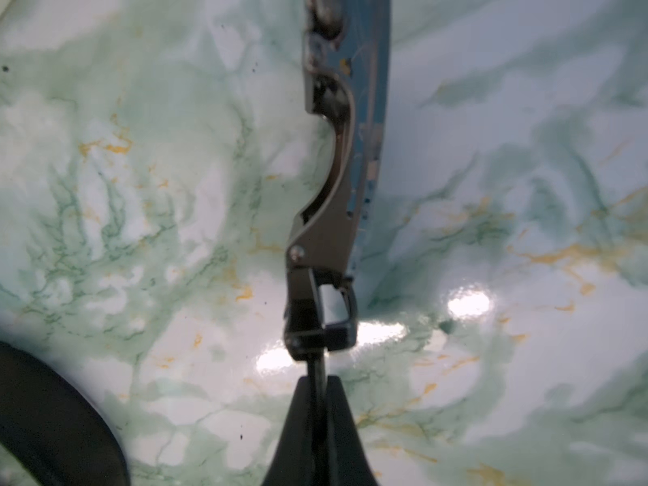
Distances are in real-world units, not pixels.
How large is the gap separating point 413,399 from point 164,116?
5.97 inches

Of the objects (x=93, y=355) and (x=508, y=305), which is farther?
(x=93, y=355)

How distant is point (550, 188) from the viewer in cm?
9.3

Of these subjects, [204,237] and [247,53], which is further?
[204,237]

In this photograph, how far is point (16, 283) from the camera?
0.461ft

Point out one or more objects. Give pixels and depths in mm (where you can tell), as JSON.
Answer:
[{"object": "storage roll", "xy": [31, 394], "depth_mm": 141}, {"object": "metal buckle", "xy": [330, 219]}]

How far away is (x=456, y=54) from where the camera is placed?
86 mm

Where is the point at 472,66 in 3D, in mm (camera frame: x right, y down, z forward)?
(46, -51, 86)

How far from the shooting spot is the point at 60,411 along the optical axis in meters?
0.14

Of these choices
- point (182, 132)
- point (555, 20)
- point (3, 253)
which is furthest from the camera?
point (3, 253)

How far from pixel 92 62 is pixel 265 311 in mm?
118

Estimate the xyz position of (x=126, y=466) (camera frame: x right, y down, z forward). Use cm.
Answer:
(-12.5, 13.1, 16.6)

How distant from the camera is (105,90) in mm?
105

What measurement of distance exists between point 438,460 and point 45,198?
21.6cm

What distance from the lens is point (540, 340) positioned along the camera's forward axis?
10.6 centimetres

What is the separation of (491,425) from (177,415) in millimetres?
155

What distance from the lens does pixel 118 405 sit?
0.506ft

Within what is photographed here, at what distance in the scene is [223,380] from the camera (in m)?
0.14
